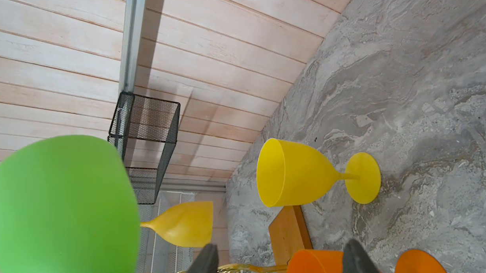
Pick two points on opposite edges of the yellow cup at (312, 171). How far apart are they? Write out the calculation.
Physical size ≈ 18.8 cm
Edges: (257, 173), (379, 169)
Size in pixels = √((379 - 257)² + (173 - 169)²) = 122 px
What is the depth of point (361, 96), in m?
0.460
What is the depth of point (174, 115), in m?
0.657
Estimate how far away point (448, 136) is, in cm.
31.9
